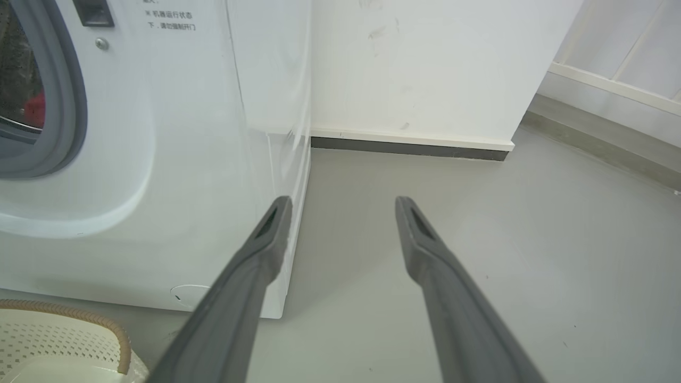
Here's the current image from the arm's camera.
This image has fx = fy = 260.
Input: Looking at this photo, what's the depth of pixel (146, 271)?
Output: That's 36.2 cm.
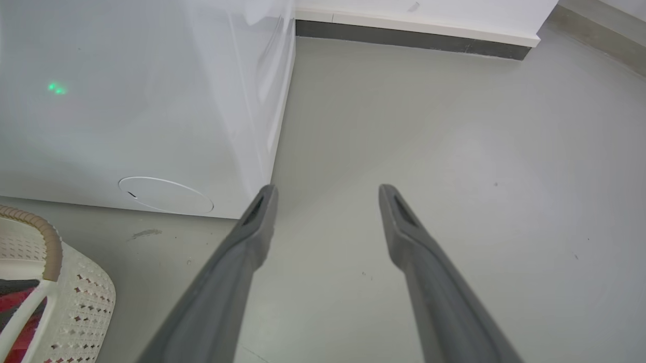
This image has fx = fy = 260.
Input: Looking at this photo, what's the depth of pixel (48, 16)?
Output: That's 13.8 cm.
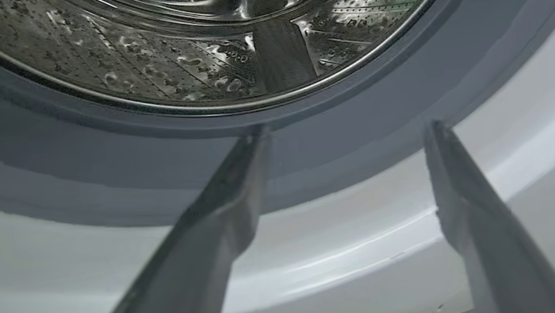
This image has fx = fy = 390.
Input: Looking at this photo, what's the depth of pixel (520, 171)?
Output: That's 25.2 cm.
